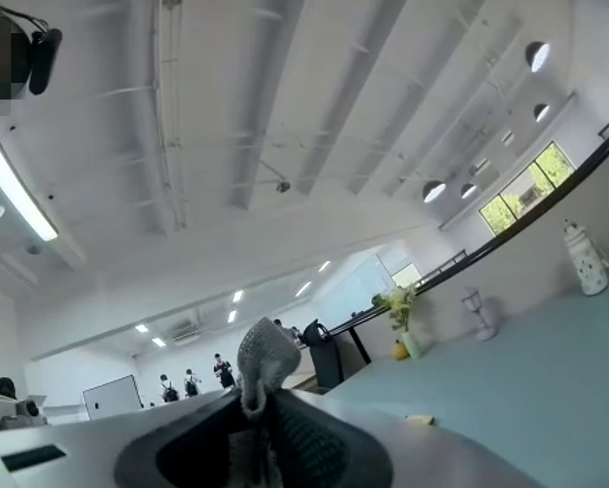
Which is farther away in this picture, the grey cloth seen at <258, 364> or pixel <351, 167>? pixel <351, 167>
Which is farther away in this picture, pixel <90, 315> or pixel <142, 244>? pixel <142, 244>
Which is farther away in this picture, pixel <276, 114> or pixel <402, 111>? pixel <402, 111>
